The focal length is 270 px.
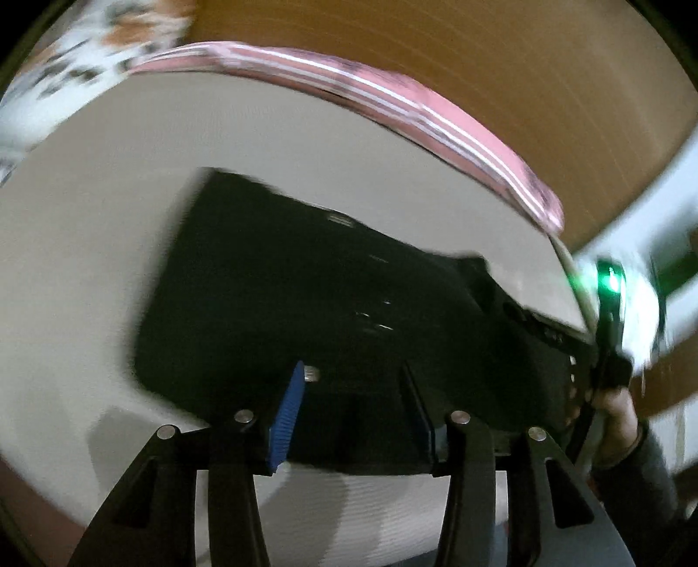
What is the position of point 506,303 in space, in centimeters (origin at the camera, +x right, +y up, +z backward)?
(19.1, -1.0, -29.2)

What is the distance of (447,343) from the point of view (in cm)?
22.7

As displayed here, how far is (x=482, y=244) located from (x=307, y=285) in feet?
1.040

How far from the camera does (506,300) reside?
0.298 metres

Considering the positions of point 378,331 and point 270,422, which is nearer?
point 270,422

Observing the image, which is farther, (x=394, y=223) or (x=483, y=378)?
(x=394, y=223)

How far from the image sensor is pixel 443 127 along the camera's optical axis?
41.0 centimetres

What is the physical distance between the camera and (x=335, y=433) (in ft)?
0.493

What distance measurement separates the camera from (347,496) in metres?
0.141

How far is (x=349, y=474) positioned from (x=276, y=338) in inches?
4.01

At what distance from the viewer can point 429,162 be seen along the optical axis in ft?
1.420

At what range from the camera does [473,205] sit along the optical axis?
0.434 meters

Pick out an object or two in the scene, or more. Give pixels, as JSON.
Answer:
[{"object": "green light", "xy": [610, 278]}]

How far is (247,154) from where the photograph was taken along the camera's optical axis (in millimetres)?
247

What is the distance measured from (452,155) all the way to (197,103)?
1.491 ft

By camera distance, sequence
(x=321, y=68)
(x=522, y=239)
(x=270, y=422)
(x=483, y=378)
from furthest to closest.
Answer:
1. (x=522, y=239)
2. (x=321, y=68)
3. (x=483, y=378)
4. (x=270, y=422)

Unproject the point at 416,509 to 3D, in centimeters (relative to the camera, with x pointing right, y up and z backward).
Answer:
(5.0, -16.4, -15.3)

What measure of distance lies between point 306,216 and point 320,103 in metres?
0.339
